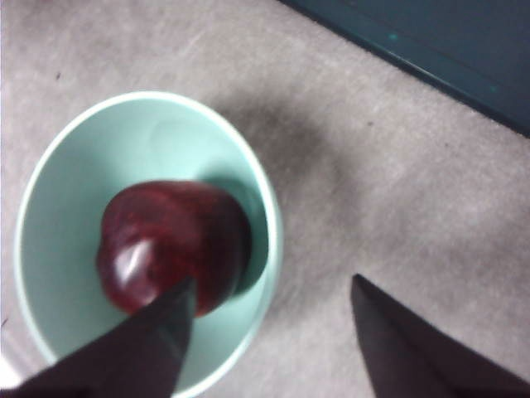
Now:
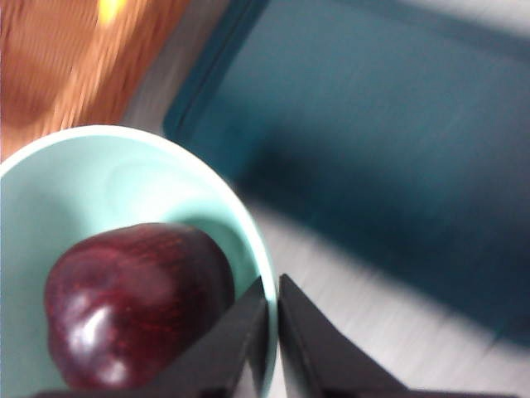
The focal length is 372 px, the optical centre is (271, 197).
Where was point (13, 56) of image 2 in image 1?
out of view
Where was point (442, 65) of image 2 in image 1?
out of view
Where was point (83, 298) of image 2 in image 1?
moved
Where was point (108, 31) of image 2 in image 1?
out of view
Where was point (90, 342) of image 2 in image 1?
moved
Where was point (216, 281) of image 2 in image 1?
moved
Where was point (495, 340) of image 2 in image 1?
out of view
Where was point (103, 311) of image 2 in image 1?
moved
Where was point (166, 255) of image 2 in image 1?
moved
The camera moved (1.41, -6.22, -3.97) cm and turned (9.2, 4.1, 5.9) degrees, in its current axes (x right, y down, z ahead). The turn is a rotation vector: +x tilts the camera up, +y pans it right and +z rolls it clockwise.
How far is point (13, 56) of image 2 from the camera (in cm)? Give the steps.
Same point in image 1: out of view, so can't triangulate
Depth ≈ 31.3 cm
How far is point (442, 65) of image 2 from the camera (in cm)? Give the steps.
Same point in image 1: out of view, so can't triangulate
Depth ≈ 22.3 cm
